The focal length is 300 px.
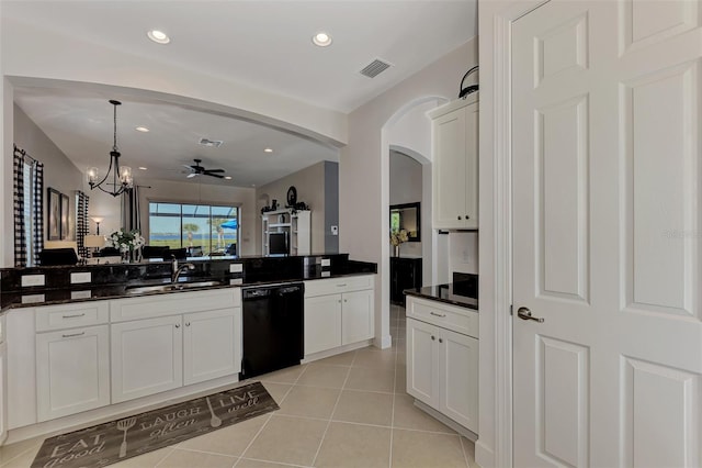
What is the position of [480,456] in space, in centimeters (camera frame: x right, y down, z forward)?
(77, 132, 180)

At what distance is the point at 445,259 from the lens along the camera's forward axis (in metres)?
5.35

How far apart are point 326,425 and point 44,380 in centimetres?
193

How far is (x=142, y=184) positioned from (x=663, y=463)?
10532mm

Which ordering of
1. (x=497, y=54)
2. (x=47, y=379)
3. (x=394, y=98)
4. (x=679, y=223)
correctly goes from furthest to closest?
(x=394, y=98) → (x=47, y=379) → (x=497, y=54) → (x=679, y=223)

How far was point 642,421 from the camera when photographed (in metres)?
1.25

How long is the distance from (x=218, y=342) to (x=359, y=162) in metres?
2.62

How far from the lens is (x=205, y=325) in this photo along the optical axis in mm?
2613

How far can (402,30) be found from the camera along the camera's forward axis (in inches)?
95.5

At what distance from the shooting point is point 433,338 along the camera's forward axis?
2.19 m

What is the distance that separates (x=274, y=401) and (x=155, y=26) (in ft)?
10.2

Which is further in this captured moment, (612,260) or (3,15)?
(3,15)

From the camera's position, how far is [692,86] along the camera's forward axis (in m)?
1.14

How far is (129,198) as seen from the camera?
27.8 ft

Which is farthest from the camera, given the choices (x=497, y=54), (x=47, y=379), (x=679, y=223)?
(x=47, y=379)

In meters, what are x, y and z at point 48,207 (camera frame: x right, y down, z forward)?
(-4.66, -0.41, 4.69)

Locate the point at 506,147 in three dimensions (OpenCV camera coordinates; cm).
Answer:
(87, -48, 170)

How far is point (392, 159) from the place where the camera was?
6.36m

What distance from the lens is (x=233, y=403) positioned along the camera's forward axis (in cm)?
245

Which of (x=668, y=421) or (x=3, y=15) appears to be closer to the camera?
(x=668, y=421)

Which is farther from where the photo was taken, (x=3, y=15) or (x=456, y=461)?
(x=3, y=15)

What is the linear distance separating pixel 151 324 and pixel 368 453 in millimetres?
1849

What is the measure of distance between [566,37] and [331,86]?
7.71ft
